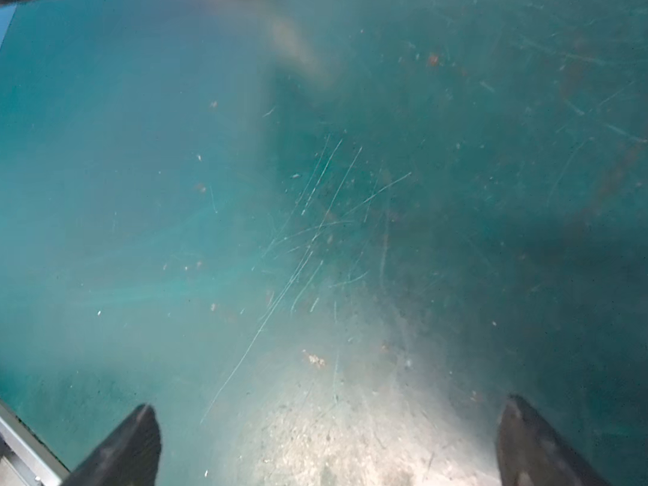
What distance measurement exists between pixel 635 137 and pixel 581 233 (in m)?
0.042

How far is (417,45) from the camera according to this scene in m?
0.219

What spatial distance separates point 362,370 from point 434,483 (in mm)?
51

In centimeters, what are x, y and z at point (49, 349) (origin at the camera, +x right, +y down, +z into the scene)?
(-22.6, 8.0, 33.9)

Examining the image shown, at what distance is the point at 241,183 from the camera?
0.267 m

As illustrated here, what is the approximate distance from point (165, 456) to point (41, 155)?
1.110 feet

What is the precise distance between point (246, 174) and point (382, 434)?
16.4 cm

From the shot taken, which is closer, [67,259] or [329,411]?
[329,411]

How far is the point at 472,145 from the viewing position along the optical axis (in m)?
0.194

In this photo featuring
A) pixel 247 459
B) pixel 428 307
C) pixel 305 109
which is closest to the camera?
pixel 428 307

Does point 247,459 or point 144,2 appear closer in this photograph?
point 247,459

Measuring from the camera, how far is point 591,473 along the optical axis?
0.077 metres

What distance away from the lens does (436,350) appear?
18.8 centimetres

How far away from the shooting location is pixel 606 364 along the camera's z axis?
0.515ft

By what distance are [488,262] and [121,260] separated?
266 millimetres

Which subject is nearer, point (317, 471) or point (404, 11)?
point (317, 471)

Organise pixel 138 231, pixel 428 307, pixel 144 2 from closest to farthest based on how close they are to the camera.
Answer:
pixel 428 307 → pixel 138 231 → pixel 144 2

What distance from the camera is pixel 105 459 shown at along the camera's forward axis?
3.17 inches

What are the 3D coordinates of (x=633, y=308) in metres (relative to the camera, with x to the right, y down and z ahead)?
(0.115, 0.022, 0.155)

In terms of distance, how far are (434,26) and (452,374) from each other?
170mm

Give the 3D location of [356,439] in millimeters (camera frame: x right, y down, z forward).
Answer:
(15, 84, 199)

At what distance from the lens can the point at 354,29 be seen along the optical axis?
0.242m

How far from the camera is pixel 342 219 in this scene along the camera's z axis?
22.3cm
